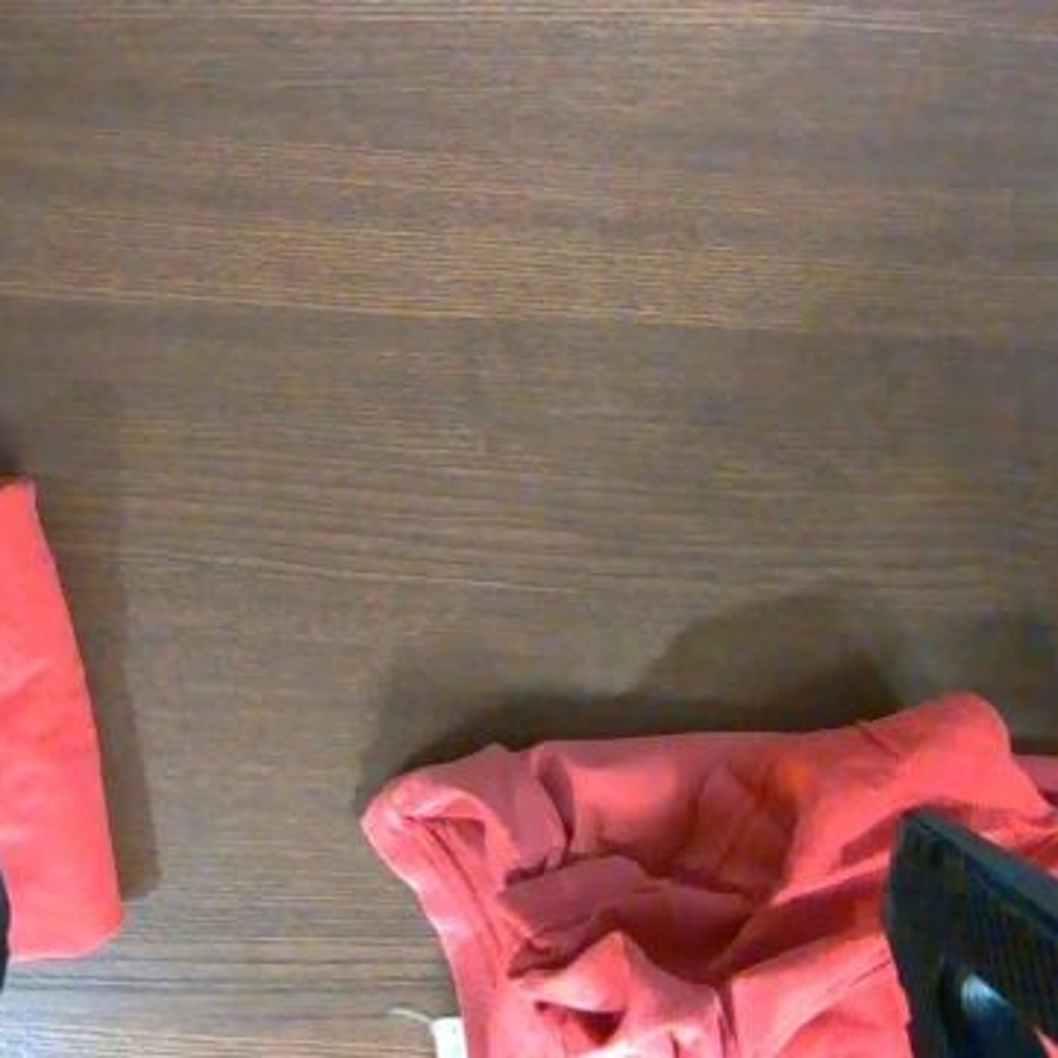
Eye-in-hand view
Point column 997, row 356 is 0.0cm above the tabletop.
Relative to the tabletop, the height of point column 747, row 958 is 5.9cm.
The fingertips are 27.3cm off the tabletop.
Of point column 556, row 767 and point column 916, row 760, point column 556, row 767 is lower.
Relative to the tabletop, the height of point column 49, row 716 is 2.5cm.
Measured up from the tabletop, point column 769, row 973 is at 7.3cm.
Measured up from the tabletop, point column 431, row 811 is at 2.1cm.
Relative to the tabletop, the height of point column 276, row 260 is 0.0cm.
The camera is 36.9cm above the tabletop.
